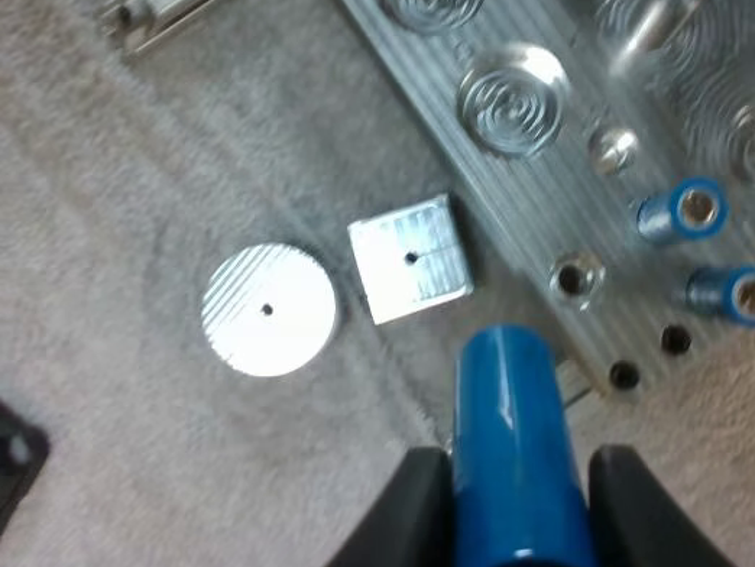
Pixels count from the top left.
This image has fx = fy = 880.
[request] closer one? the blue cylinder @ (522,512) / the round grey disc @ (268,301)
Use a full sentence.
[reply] The blue cylinder @ (522,512) and the round grey disc @ (268,301) differ in depth, and the closer of them is the blue cylinder.
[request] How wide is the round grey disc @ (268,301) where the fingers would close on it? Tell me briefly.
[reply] The width of the round grey disc @ (268,301) is 51 millimeters.
